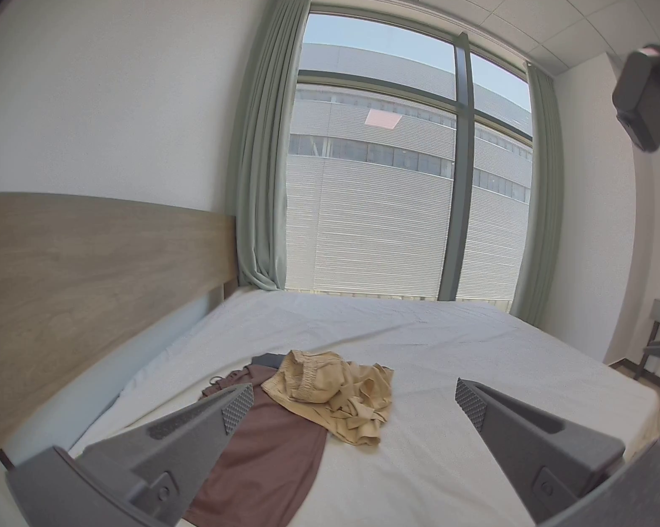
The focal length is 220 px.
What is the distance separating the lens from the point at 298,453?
1.068 feet

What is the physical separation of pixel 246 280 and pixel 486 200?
6.506 feet

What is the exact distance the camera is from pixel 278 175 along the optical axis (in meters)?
1.330

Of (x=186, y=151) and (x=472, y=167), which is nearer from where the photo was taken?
(x=186, y=151)

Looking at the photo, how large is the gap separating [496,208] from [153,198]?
2.271m

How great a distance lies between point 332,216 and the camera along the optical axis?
1.575 meters

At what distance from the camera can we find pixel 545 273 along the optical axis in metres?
1.465

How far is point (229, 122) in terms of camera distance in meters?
1.186

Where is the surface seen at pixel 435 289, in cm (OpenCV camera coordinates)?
(88.9, 21.8, 171.5)

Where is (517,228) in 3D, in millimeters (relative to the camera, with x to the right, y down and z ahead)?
(1720, -357, 1579)

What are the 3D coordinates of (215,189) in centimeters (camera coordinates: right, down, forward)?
(-64.7, -42.3, 113.6)

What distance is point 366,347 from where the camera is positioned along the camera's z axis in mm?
798

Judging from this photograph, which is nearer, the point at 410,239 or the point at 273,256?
the point at 273,256

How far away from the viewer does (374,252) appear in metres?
1.637

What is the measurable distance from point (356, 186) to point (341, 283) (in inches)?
28.86

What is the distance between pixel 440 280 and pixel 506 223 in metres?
0.820

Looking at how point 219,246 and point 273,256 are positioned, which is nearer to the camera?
point 219,246

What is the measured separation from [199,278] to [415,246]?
4.866 feet

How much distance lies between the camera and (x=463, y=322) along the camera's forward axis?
1.114m

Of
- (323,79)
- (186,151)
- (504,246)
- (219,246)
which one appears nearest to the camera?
(186,151)

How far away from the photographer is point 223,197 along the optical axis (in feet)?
4.108

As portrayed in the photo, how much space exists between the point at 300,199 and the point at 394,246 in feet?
2.590

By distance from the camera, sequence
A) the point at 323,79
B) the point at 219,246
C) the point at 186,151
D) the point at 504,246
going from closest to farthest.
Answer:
the point at 186,151
the point at 219,246
the point at 323,79
the point at 504,246
